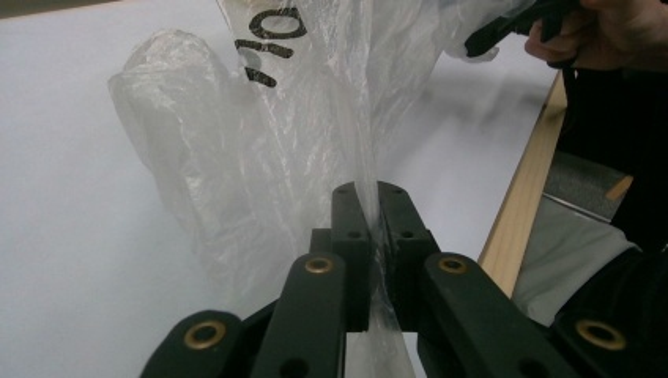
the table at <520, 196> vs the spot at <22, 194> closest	The spot at <22, 194>
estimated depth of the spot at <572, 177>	129.6 cm
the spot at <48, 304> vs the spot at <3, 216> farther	The spot at <3, 216>
